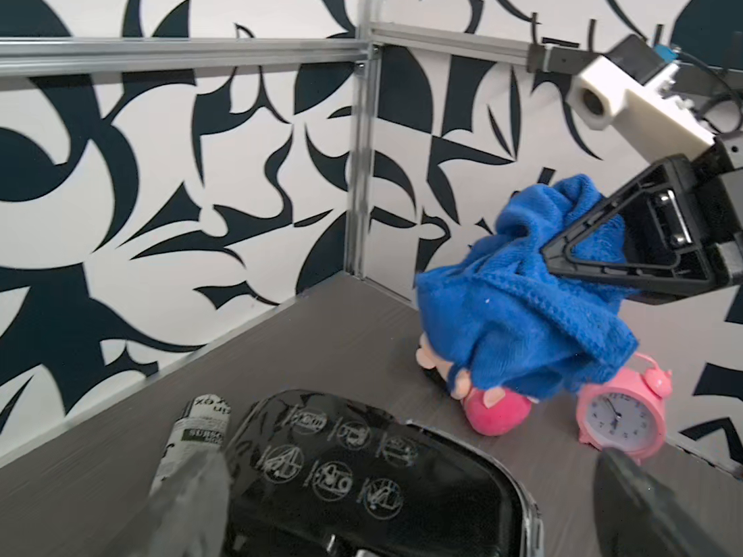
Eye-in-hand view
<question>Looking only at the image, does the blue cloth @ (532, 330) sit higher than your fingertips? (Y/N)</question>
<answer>Y</answer>
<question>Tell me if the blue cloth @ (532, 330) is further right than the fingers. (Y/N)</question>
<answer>Y</answer>
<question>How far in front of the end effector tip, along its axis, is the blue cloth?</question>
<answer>about 0.103 m</answer>
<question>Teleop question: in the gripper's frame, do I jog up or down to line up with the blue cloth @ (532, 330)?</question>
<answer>down</answer>
